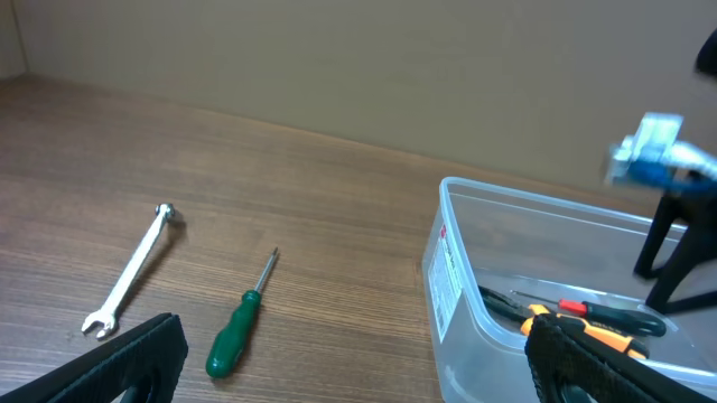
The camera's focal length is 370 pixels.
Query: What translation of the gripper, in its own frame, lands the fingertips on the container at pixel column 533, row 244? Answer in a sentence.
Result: The TCP reaches the container at pixel column 533, row 244 after a tool-frame translation of 7.1in to the right, 5.1in down and 9.7in forward.
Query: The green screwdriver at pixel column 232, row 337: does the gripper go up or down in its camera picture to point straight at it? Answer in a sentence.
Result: To line up on the green screwdriver at pixel column 232, row 337, the camera view shows the gripper should go down.
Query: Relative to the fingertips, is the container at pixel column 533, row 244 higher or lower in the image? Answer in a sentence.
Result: The container at pixel column 533, row 244 is higher in the image.
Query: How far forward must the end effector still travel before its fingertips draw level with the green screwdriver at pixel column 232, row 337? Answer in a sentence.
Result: Projected onto the approach axis, the distance from the fingertips to the green screwdriver at pixel column 232, row 337 comes to 4.5in.
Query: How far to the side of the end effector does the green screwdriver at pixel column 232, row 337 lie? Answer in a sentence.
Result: I need to move sideways to line up with the green screwdriver at pixel column 232, row 337, and the move is 3.5in to the left.
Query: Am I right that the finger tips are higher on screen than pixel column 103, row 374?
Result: Yes.
